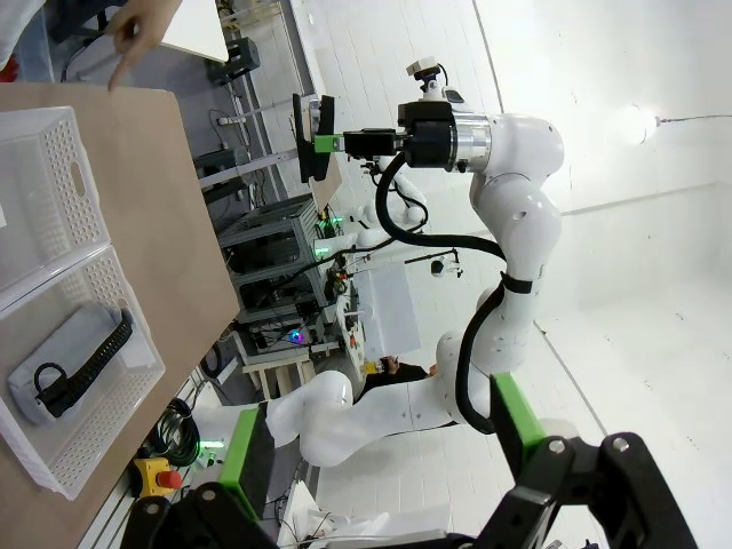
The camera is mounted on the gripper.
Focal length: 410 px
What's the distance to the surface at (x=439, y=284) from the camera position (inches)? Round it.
Roughly 158 inches
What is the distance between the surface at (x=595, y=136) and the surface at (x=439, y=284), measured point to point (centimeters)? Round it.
Roughly 208 centimeters
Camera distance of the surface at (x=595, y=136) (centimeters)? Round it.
Roughly 327 centimeters
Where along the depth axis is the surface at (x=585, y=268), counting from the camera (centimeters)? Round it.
Roughly 379 centimeters
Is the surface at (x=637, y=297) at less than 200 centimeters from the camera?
No
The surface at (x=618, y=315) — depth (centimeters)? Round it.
Roughly 362 centimeters
